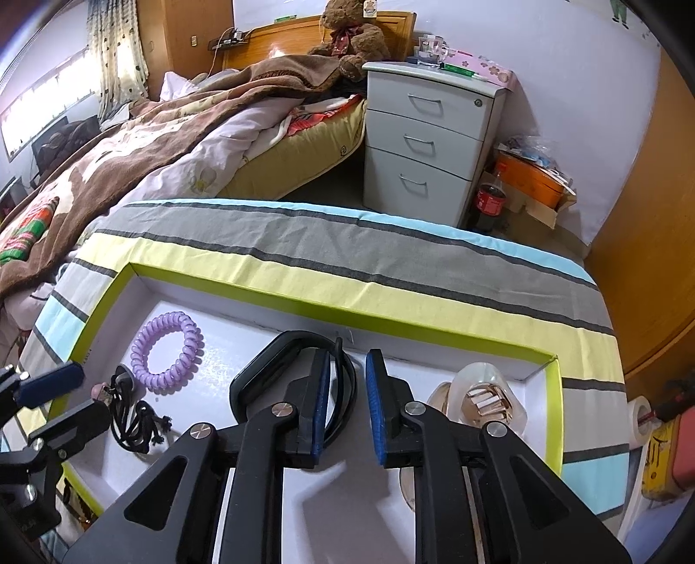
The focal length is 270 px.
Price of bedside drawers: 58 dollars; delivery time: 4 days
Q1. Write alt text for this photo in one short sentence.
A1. A robot gripper reaches over a shallow tray of small items on a striped cloth, with an unmade bed and a chest of drawers behind.

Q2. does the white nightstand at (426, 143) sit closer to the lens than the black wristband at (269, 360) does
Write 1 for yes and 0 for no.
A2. 0

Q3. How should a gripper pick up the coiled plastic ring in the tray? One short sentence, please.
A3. Pinch one side of the ring gently and lift it straight up, so the coils don't stretch.

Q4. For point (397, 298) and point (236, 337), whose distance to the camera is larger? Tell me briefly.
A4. Looks like point (397, 298).

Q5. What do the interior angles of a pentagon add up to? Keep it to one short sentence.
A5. The interior angles of a pentagon add up to 540 degrees.

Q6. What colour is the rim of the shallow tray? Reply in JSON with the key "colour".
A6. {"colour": "lime green"}

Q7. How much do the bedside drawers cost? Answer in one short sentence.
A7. The bedside drawers cost 58 dollars.

